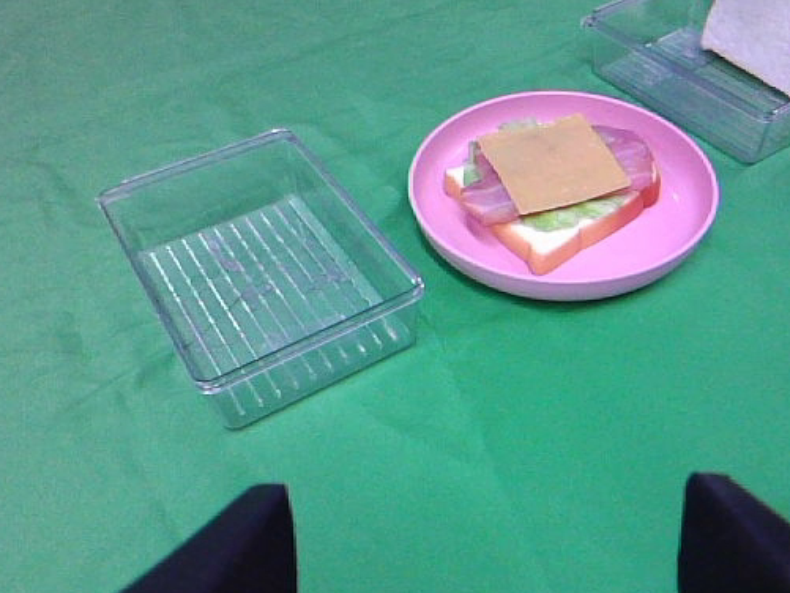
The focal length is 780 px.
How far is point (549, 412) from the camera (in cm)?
44.1
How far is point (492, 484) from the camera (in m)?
0.411
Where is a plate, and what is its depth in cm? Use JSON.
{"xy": [631, 259], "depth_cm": 51.9}
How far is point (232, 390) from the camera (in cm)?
41.0
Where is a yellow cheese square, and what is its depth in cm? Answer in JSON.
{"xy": [557, 164], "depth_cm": 53.9}
